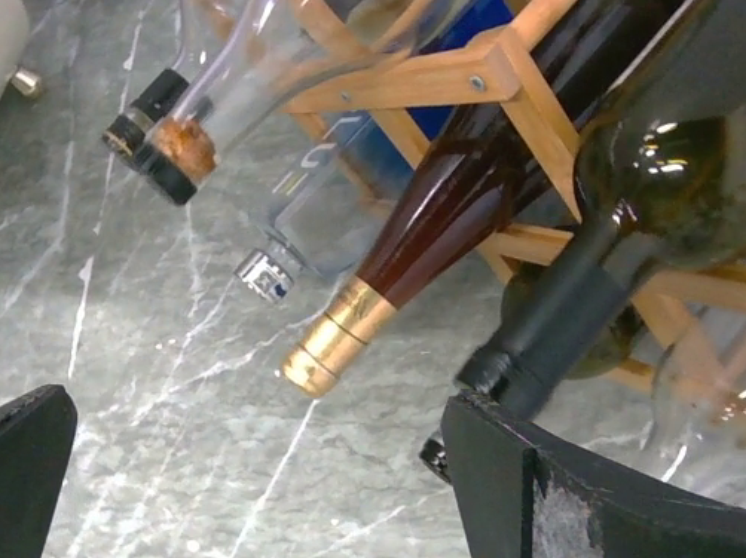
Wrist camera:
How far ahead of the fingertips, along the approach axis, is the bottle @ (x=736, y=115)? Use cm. 9.5
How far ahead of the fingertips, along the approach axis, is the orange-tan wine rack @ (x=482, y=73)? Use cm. 14.1
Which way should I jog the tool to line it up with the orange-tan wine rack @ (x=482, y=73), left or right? right
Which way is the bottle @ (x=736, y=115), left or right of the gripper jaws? right
